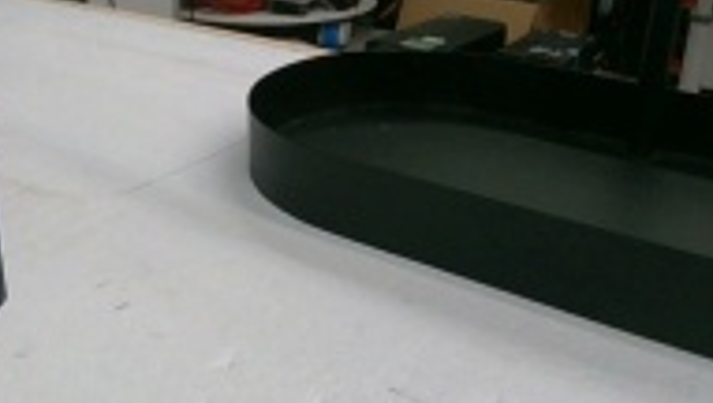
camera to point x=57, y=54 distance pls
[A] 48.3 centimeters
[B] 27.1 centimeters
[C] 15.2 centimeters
[A]
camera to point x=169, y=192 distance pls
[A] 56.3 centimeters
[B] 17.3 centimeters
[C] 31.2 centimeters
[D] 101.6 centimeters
[C]
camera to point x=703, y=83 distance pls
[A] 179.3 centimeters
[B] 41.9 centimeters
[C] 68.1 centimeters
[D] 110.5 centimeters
[A]
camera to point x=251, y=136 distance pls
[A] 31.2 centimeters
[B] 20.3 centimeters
[A]
